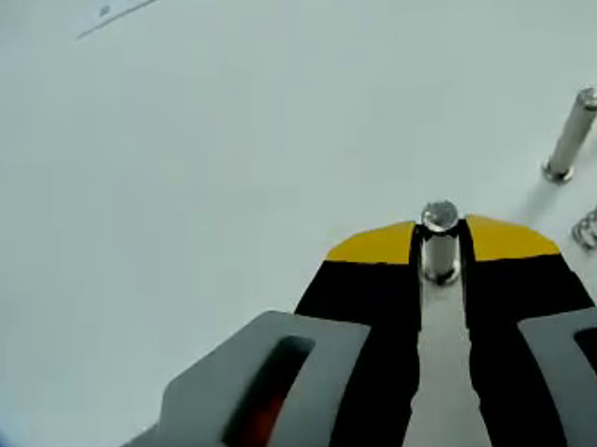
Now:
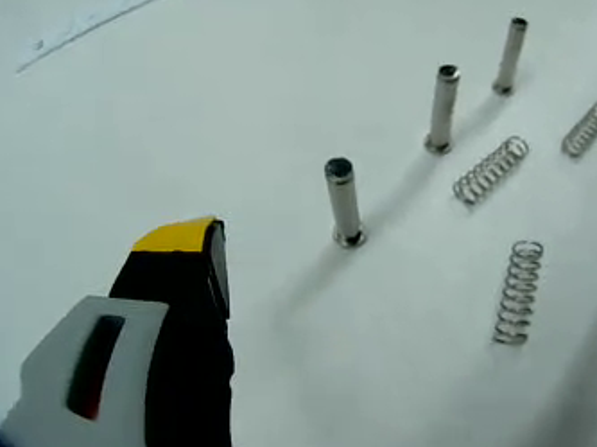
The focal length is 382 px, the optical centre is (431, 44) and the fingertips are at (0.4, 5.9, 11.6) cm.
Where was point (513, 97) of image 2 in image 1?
out of view
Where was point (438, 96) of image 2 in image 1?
[570, 124]
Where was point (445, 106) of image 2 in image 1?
[577, 136]
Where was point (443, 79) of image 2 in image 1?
[581, 107]
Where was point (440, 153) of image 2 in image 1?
[558, 182]
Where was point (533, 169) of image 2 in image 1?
out of view
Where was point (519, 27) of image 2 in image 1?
out of view
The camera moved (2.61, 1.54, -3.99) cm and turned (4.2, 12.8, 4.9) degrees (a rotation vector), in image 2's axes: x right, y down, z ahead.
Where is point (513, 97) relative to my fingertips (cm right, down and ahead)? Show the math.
Same point in image 1: out of view, so can't triangulate
Depth by eye ≈ 27.5 cm
Right of the camera ≈ 6.1 cm
Down from the camera ≈ 3.9 cm
Offset = (right, down, depth) - fingertips = (6.1, 3.9, 27.5) - (0.4, 5.9, 11.6) = (5.7, -2.0, 15.9) cm
Would the fingertips close on that exact spot? no
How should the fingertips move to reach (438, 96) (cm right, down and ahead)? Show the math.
Same point in image 1: (570, 124)
Lens distortion: too large to triangulate
Depth by eye ≈ 20.4 cm
Right of the camera = (x - centre x) × depth / focal length = (438 - 431) × 20.4 / 382 = 0.4 cm
Down from the camera = (y - centre y) × depth / focal length = (96 - 44) × 20.4 / 382 = 2.8 cm
Offset = (right, down, depth) - fingertips = (0.4, 2.8, 20.4) - (0.4, 5.9, 11.6) = (0.0, -3.1, 8.8) cm
Would the fingertips close on that exact spot? no
